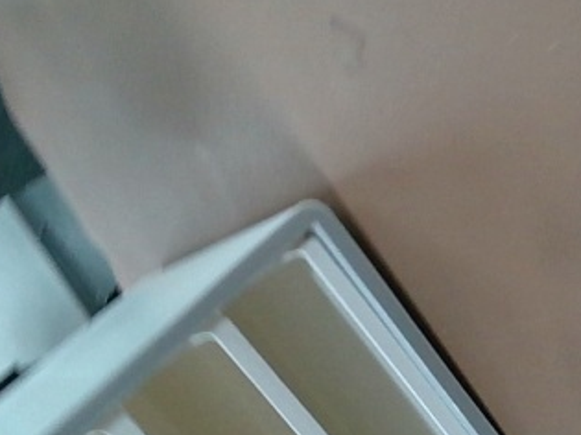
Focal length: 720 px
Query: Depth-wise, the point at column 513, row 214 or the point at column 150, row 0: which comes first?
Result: the point at column 513, row 214
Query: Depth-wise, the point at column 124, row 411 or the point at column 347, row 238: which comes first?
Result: the point at column 124, row 411
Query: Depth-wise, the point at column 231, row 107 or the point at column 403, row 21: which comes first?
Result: the point at column 403, row 21
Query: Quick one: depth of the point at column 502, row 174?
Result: 0.291 m
